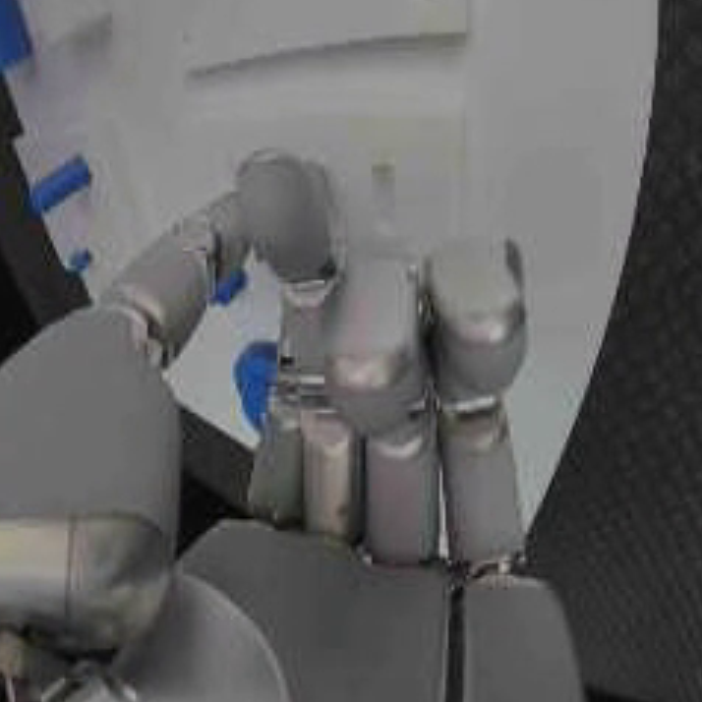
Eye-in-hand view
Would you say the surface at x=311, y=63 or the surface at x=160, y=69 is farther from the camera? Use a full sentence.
Between the surface at x=311, y=63 and the surface at x=160, y=69, the more distant from the lens is the surface at x=160, y=69.

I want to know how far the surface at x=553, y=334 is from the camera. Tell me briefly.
The scene depth at the surface at x=553, y=334 is 14 cm.

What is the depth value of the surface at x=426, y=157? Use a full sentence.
The surface at x=426, y=157 appears at a camera distance of 11 cm.

